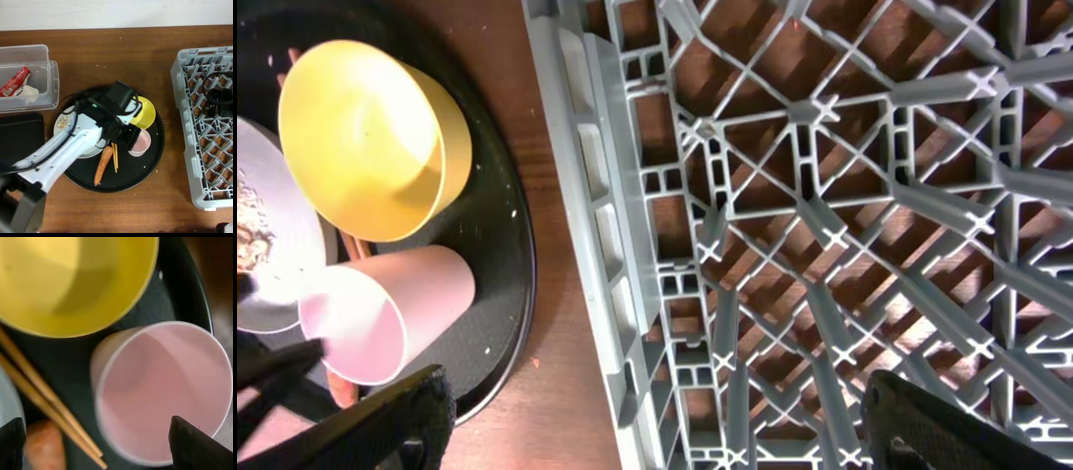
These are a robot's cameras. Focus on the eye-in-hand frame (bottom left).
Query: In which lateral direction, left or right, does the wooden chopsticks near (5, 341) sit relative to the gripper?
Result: Left
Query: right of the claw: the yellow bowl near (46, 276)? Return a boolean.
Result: False
